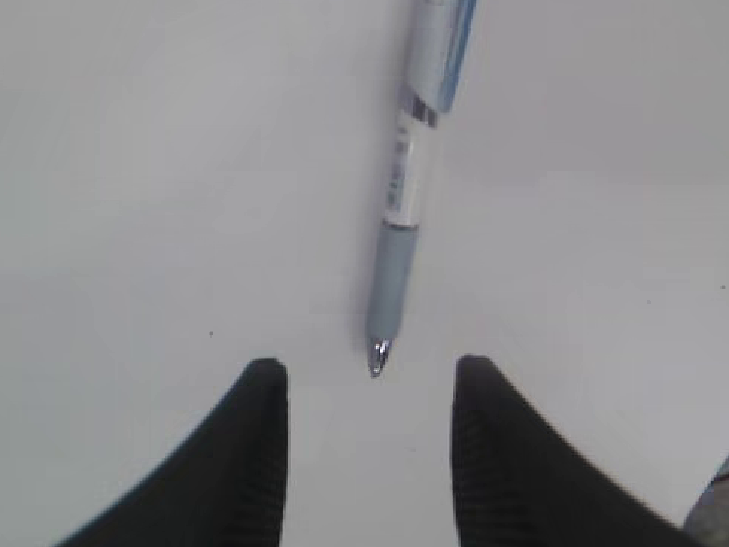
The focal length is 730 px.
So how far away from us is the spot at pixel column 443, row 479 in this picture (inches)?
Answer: 10.6 inches.
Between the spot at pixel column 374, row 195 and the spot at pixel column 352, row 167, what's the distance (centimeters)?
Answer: 1.1 centimeters.
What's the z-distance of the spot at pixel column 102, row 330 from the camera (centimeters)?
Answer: 25.3 centimeters.
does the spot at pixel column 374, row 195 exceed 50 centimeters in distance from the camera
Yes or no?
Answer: No.
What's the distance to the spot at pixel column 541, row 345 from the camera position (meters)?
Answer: 0.246 meters.
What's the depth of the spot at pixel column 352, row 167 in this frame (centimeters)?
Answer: 22.4 centimeters.
